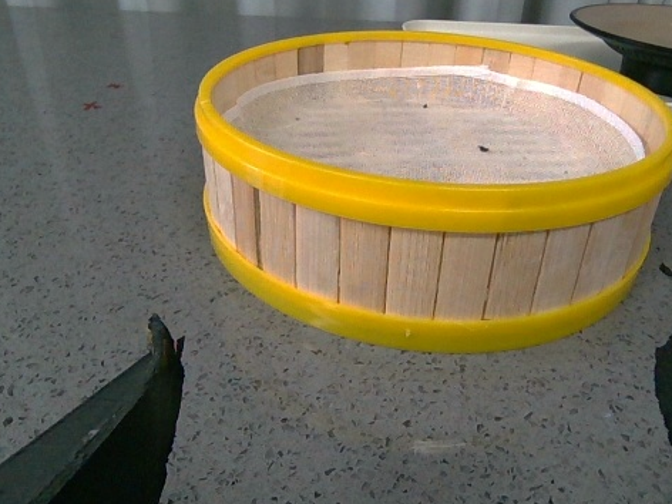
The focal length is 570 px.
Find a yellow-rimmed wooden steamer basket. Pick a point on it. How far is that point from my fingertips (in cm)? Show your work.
Where the fingertips would meet: at (412, 364), depth ≈ 10.2 cm
Yellow-rimmed wooden steamer basket: at (378, 258), depth ≈ 19.3 cm
Forward = object depth − fingertip depth = 19.3 − 10.2 = 9.1 cm
Right of the fingertips ≈ -0.4 cm
Down from the fingertips ≈ -1.7 cm
Straight-line distance = √(forward² + right² + down²) = √(9.1² + (-0.4)² + (-1.7)²) = 9.3 cm
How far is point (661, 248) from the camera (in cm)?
28.1
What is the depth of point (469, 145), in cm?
30.9
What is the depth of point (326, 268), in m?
0.202
